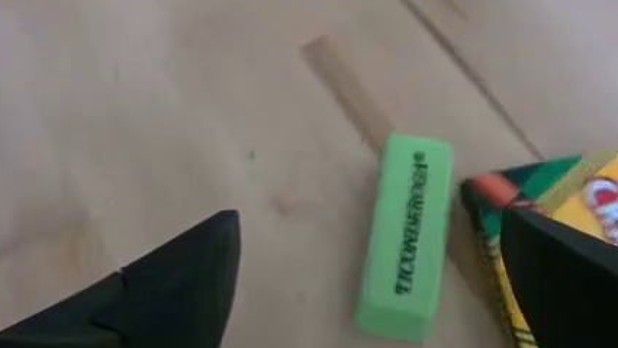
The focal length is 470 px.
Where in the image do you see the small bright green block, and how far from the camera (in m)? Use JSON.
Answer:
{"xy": [404, 239], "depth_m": 0.136}

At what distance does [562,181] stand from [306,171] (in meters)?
0.078

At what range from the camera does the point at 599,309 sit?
77 mm

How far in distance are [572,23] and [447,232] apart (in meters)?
0.093

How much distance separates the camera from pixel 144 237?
0.151 meters

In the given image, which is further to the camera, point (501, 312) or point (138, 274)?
point (501, 312)

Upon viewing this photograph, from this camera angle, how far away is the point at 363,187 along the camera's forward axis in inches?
5.96

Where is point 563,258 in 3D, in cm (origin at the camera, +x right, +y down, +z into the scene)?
(4.7, 1.6, 8.6)

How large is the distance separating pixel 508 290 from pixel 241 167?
8.9 cm

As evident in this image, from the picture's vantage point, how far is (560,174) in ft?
0.455

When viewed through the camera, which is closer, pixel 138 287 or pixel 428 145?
pixel 138 287

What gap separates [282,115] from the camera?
6.35 inches

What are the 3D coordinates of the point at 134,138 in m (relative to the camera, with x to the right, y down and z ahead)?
(-0.059, -0.012, 0.162)

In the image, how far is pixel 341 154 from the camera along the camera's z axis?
0.155 m

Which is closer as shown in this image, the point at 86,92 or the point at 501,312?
the point at 501,312

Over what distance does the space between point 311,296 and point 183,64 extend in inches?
3.64

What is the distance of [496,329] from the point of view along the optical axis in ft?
0.443

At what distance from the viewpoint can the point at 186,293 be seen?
7.9 cm
